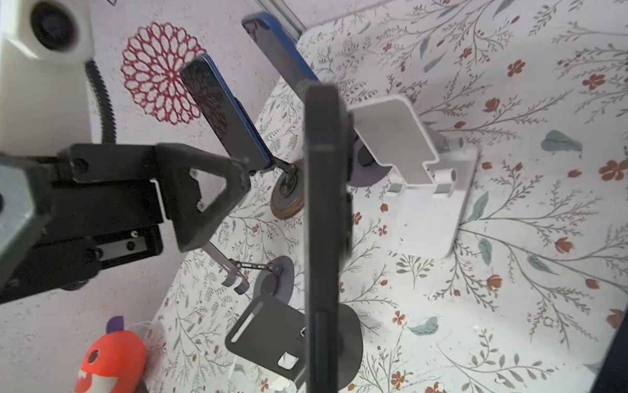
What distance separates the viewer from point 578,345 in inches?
8.37

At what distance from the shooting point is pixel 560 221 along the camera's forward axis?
0.255 metres

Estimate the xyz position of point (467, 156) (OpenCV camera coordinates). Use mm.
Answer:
(143, -34, 329)

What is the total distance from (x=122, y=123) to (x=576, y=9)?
692 mm

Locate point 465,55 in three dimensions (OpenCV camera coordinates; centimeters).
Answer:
(17.1, -14.5, 40.5)

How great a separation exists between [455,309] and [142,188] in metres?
0.248

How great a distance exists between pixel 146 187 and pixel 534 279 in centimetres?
27.6

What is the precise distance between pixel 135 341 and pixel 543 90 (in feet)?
2.203

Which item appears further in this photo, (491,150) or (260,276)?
(260,276)

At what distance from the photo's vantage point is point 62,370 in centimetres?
67.7

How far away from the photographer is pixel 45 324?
65.2 centimetres

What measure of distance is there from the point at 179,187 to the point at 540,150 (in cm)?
28.3

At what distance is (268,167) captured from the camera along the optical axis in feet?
1.560

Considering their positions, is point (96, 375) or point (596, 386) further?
point (96, 375)

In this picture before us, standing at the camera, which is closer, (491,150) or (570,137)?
(570,137)

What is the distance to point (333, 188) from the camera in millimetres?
70

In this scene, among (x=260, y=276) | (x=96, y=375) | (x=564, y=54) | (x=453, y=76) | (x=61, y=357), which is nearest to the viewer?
(x=564, y=54)

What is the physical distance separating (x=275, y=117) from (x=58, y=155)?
0.515 metres

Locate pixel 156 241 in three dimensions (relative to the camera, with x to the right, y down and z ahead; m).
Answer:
(-0.103, 0.029, 0.233)

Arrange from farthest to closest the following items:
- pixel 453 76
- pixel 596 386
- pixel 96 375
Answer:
pixel 96 375 → pixel 453 76 → pixel 596 386

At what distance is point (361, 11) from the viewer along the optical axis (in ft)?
2.060

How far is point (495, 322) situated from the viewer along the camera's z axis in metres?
0.253

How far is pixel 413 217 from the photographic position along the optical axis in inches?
13.42
